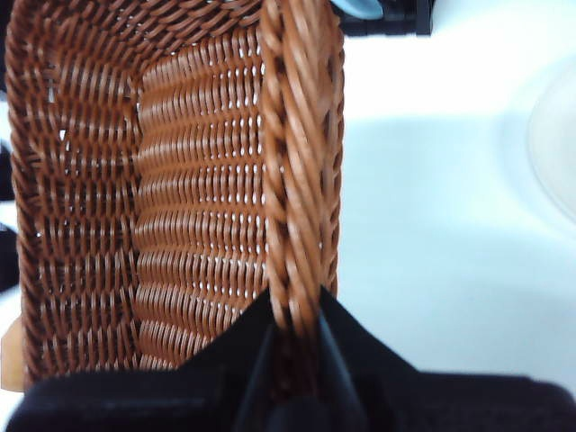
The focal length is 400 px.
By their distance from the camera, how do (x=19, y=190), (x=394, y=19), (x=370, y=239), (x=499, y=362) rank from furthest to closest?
1. (x=394, y=19)
2. (x=370, y=239)
3. (x=499, y=362)
4. (x=19, y=190)

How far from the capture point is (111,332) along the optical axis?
236 millimetres

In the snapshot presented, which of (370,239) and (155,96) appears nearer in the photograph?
(155,96)

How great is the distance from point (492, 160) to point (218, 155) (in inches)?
10.84

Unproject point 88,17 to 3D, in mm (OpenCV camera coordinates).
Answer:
(-112, -107, 220)

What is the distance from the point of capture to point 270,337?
10.0cm

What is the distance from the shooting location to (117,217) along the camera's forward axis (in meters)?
0.246

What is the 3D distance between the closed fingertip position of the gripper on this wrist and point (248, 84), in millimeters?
115

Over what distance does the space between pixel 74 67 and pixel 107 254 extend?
108mm

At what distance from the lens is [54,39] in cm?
22.2

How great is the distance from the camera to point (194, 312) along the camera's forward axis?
212 mm

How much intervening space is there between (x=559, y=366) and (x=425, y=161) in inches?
7.98

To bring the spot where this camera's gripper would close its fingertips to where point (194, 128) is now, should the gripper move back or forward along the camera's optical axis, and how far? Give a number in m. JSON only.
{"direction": "forward", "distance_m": 0.088}

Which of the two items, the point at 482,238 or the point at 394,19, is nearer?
the point at 482,238

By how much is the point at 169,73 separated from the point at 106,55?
0.123 feet

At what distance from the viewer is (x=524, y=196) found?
35.1 cm

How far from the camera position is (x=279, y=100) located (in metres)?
0.108

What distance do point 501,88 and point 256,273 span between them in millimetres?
343

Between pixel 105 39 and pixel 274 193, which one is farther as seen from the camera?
pixel 105 39

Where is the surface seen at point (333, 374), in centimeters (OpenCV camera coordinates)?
(0.9, 3.7, 9.4)

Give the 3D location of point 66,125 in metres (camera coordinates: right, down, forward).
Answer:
(-0.129, -0.050, 0.230)

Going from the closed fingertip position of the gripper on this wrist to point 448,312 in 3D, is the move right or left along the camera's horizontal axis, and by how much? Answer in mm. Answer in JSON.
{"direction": "right", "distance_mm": 125}

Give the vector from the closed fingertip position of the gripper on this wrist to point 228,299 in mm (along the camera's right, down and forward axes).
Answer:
(-33, 15, 65)

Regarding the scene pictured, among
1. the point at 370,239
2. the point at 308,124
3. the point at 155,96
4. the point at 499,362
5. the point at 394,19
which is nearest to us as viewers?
the point at 308,124

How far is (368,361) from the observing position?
84 mm

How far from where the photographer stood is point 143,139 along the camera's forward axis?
251 mm

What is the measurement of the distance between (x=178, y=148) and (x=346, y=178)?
22.5 cm
